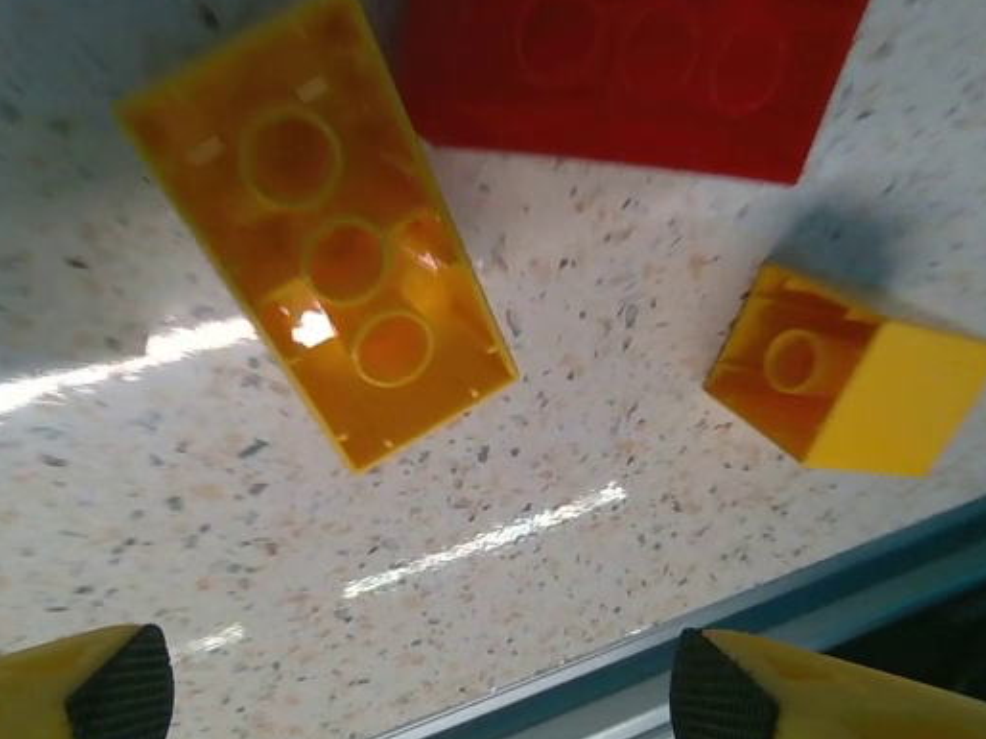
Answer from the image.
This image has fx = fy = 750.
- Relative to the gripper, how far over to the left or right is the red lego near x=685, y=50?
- Right: 1.4 inches.
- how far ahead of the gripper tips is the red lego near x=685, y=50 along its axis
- 1.8 inches.
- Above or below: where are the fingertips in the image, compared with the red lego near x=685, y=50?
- Below.
